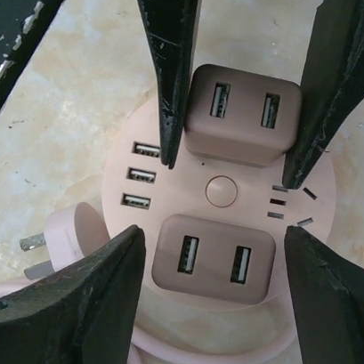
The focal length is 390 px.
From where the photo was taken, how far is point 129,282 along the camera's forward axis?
0.128 metres

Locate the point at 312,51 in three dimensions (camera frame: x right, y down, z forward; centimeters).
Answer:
(4.7, -4.7, 13.5)

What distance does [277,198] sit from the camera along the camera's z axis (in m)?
0.174

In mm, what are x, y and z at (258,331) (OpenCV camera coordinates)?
(40, 78, 197)

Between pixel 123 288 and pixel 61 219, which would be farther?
pixel 61 219

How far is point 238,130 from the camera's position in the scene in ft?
0.427

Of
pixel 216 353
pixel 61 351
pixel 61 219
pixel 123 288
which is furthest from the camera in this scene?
pixel 216 353

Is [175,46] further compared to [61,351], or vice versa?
[175,46]

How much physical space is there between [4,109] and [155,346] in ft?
0.477

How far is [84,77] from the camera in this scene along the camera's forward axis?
8.39 inches

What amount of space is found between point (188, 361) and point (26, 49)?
18.4 cm

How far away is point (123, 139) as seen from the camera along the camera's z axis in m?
0.180

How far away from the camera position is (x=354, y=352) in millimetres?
72

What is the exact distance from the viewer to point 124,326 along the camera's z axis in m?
0.122

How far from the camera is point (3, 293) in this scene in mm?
201

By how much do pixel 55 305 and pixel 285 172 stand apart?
97 mm

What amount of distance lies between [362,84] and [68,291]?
0.303ft
